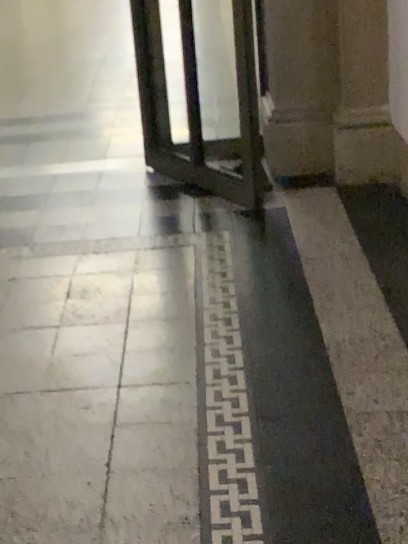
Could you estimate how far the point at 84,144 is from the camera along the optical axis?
4880 millimetres

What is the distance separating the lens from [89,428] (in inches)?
102

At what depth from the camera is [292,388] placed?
2.71m

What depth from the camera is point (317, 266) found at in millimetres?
3407

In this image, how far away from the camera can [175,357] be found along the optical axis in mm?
2898

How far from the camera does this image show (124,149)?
15.6 ft

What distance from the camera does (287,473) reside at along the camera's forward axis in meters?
2.36

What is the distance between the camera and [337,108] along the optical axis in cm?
421

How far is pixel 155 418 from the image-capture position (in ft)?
8.57
